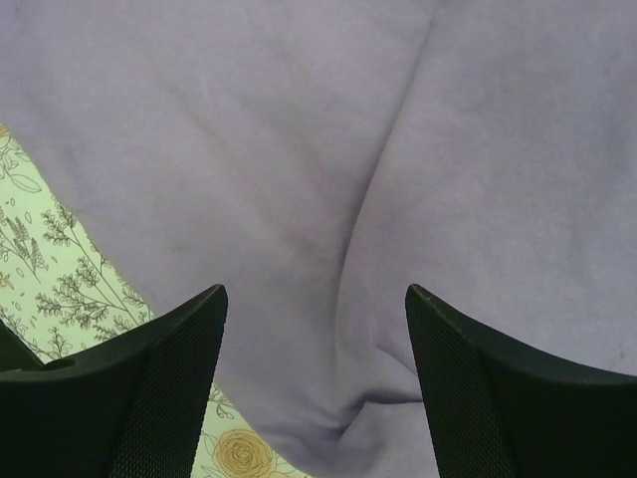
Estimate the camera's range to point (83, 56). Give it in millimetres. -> I'd estimate 211 millimetres.
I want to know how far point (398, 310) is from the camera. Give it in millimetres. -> It's about 213 millimetres away.
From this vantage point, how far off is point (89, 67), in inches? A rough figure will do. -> 8 inches, roughly.
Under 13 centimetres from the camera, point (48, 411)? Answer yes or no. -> yes
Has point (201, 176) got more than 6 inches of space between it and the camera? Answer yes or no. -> yes
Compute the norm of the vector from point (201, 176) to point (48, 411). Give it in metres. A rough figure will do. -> Estimated: 0.18 metres.
